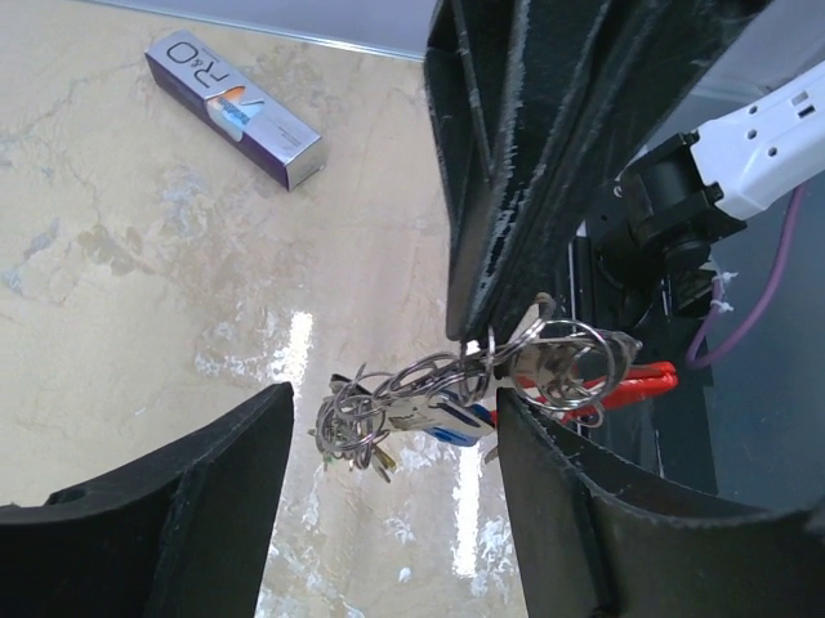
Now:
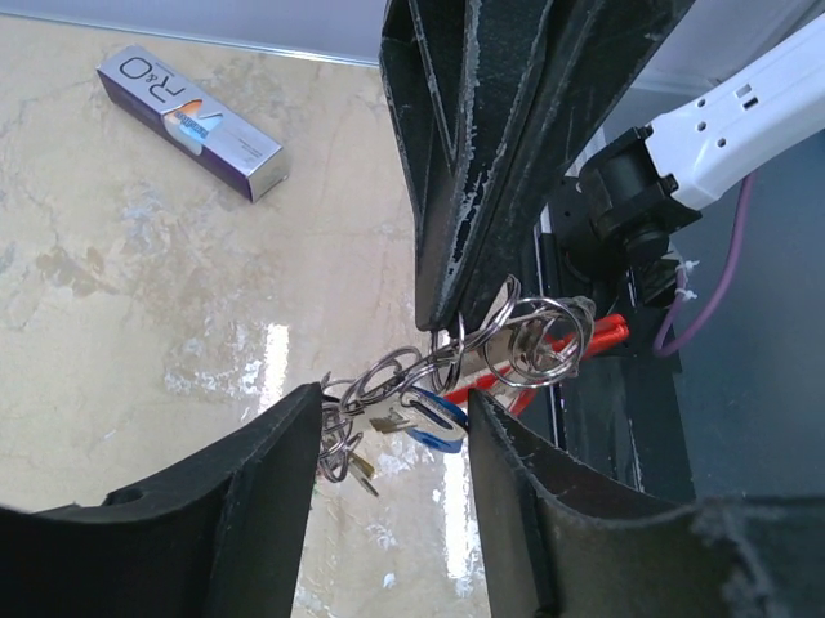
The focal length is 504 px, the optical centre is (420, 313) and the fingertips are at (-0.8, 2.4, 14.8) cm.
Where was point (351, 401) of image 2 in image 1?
[383, 394]
